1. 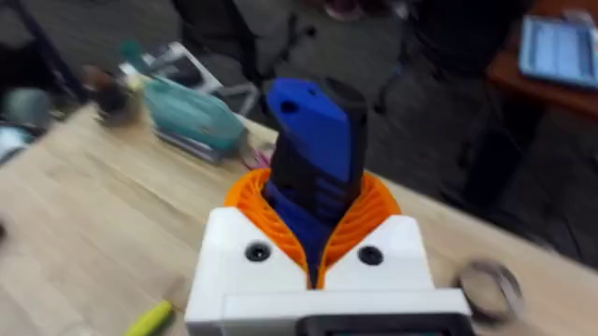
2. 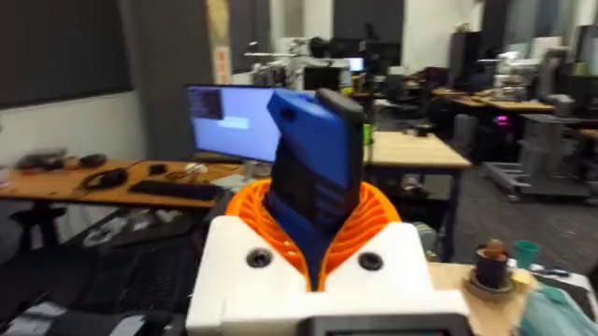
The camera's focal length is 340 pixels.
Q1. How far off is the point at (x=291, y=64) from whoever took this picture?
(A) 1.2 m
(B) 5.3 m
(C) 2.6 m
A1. B

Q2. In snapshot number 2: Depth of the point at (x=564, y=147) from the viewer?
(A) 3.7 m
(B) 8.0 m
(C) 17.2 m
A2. A

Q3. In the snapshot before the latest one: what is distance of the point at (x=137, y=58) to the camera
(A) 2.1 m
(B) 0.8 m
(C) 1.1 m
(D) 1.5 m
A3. D

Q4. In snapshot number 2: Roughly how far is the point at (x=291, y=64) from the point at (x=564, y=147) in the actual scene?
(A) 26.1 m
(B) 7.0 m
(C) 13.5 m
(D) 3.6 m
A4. D

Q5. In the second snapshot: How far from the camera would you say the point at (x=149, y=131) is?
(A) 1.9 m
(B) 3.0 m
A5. B

